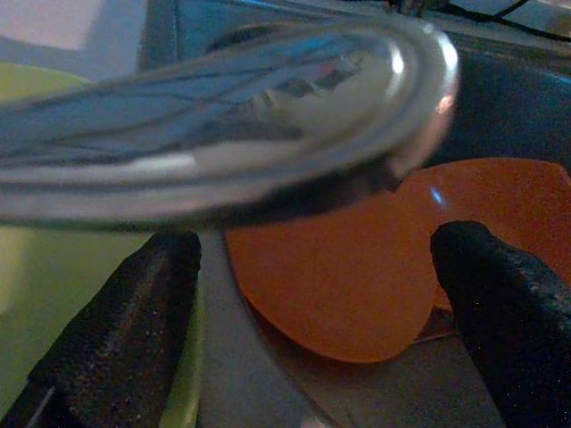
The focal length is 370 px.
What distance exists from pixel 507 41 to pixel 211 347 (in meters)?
0.450

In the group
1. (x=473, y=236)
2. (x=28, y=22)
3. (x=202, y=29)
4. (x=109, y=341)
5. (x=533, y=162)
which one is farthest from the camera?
(x=533, y=162)

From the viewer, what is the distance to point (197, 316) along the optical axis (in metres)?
0.091

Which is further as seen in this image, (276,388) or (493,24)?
(493,24)

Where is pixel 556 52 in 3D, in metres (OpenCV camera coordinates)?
(0.297, -0.181, 0.401)

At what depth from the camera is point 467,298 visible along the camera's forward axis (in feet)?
0.278

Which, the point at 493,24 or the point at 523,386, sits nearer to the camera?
the point at 523,386

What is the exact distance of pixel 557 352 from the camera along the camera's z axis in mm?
60

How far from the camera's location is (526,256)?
75 millimetres

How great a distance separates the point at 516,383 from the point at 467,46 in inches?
15.06

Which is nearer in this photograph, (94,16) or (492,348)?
(492,348)

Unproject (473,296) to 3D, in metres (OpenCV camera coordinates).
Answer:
(0.042, 0.019, 0.082)

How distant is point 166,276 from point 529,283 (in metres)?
0.071

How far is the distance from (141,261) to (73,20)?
20.6cm

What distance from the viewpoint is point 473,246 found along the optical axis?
0.276 ft

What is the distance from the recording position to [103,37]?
0.202m

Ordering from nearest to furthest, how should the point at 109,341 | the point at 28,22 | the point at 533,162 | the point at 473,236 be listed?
the point at 109,341, the point at 473,236, the point at 28,22, the point at 533,162

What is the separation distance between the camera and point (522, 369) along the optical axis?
65mm

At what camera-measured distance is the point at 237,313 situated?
0.101 meters

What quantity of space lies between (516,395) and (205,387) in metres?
0.065

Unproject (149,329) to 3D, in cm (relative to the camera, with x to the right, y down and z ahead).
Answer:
(-2.7, 2.2, 6.9)

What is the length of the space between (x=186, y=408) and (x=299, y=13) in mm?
302

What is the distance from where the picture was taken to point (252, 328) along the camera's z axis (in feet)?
0.325
